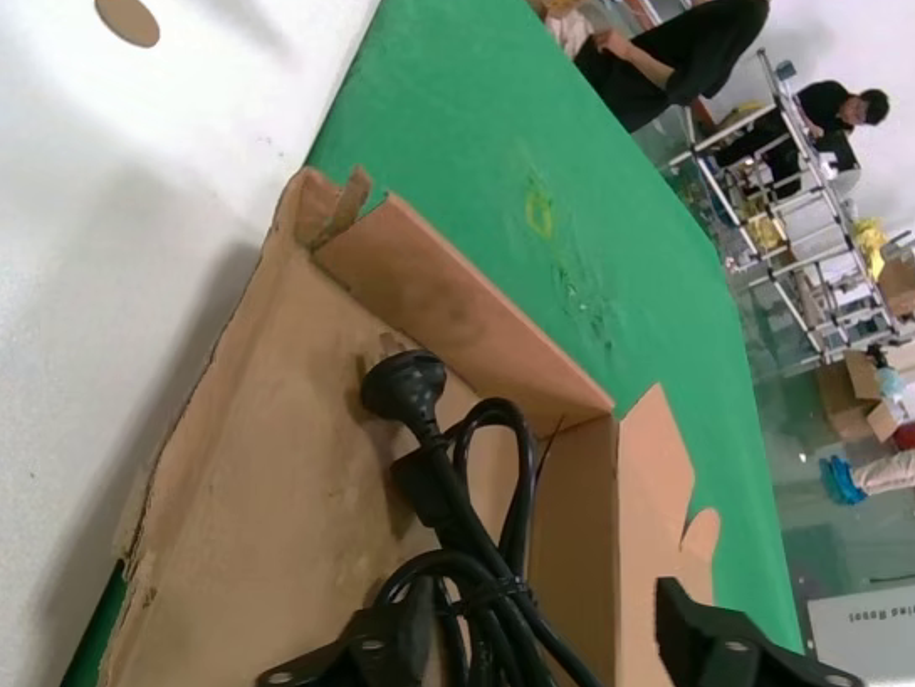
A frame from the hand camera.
the smaller box seen at column 857, row 410 is the destination; in depth from the camera, the plug goes farther
Horizontal centring requires the smaller box seen at column 857, row 410 to move toward the left.
The smaller box seen at column 857, row 410, as compared with the plug, is found further to the right in the image.
